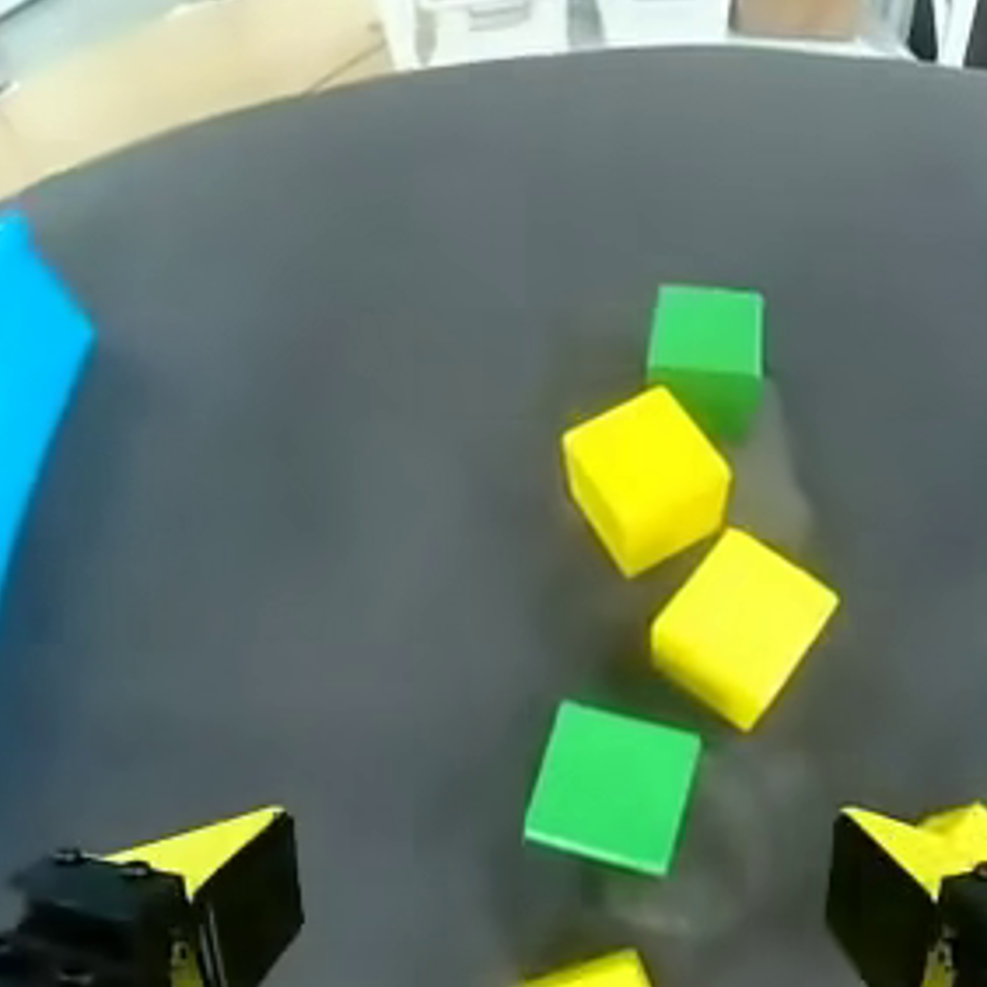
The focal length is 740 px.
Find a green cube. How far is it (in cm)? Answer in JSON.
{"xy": [610, 785], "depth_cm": 13.6}
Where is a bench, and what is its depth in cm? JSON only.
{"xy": [222, 208], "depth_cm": 27.8}
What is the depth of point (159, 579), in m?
0.201
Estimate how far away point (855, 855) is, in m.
0.101
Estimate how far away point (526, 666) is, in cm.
18.2
